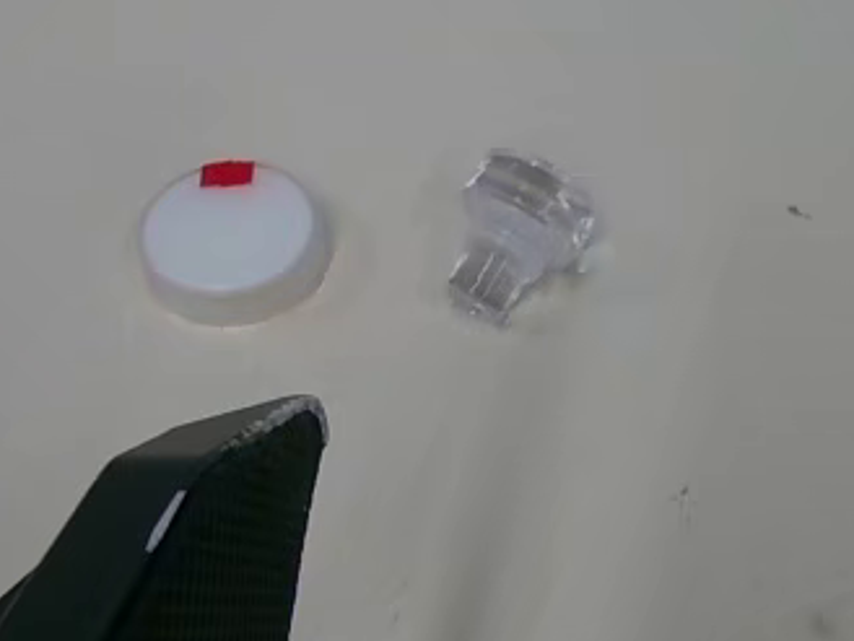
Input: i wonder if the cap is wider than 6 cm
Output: No.
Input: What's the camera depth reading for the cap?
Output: Along the camera's viewing axis, the cap is 22.4 cm out.
